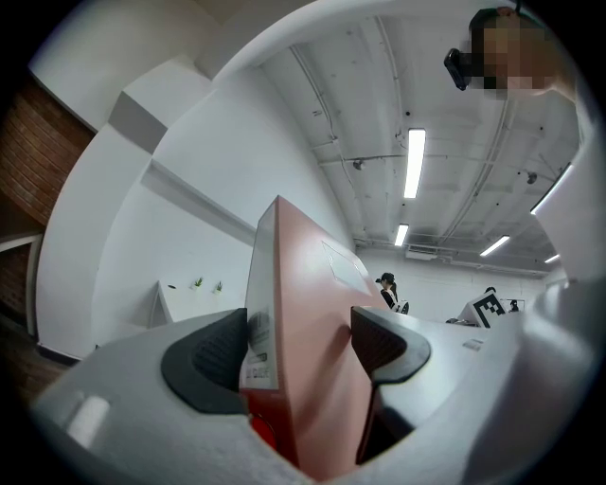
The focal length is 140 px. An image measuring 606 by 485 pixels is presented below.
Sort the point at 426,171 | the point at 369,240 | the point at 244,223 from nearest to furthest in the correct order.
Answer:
the point at 244,223 < the point at 426,171 < the point at 369,240

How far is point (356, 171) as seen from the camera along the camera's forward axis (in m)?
2.56

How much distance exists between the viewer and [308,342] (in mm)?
83

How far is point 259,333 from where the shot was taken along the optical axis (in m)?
0.09

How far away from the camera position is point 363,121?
1608 millimetres

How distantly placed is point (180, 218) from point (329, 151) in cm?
220.6

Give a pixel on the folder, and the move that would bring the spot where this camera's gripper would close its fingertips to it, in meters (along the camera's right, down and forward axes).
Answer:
[304, 350], offset (-0.007, 0.016, -0.033)

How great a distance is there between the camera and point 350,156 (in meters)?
2.22

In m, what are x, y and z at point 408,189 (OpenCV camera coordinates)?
(1.670, -0.805, 1.897)

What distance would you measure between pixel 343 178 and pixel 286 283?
112.71 inches

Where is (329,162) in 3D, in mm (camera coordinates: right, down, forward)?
(456, -1330, 2232)

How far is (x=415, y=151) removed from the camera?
1.32m

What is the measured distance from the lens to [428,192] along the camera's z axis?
2.34 m

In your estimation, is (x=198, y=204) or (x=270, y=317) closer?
(x=270, y=317)

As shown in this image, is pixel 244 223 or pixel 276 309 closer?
pixel 276 309

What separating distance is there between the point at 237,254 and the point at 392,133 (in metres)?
2.63

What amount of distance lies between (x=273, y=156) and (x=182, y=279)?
1525 mm

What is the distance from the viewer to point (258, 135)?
1.25 m
